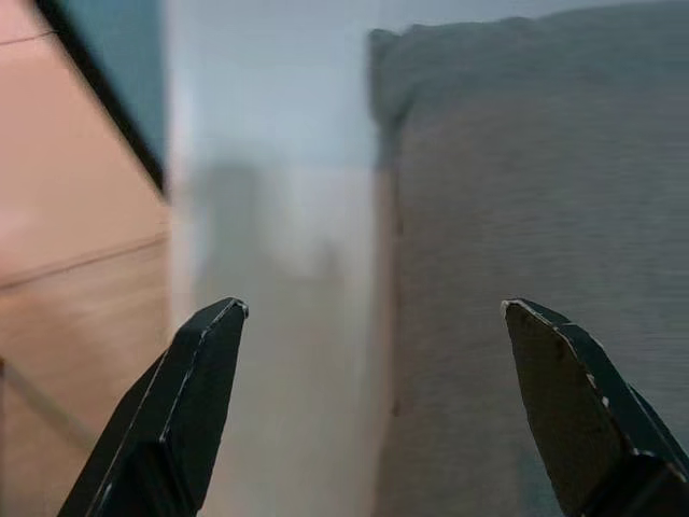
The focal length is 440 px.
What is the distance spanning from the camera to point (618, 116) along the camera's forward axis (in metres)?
0.21

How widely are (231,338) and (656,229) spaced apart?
17.9cm

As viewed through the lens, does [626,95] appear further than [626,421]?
Yes

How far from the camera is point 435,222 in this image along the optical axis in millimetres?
214

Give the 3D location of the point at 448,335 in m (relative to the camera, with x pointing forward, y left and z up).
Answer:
(0.191, -0.043, -0.034)

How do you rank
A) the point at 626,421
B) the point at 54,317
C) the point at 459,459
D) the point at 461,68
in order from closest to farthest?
the point at 626,421 → the point at 459,459 → the point at 461,68 → the point at 54,317

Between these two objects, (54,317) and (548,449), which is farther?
(54,317)

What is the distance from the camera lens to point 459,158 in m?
0.22

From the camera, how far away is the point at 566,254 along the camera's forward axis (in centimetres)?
18.3

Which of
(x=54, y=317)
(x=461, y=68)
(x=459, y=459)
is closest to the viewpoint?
(x=459, y=459)

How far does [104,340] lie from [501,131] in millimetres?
850

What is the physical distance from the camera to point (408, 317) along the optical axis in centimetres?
20.8

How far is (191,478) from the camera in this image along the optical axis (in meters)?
0.07

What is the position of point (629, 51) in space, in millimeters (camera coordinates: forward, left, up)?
(226, -145, 107)

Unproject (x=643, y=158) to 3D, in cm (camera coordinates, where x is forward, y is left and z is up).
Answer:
(19.9, -13.5, 4.5)

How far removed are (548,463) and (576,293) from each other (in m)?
0.11

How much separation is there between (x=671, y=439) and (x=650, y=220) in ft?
0.49

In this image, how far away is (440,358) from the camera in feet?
0.62

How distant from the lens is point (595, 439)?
7.2cm

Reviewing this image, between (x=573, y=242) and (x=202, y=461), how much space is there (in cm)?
16.6

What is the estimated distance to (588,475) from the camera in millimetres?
73

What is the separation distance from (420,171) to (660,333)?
126mm

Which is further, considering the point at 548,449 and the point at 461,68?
the point at 461,68
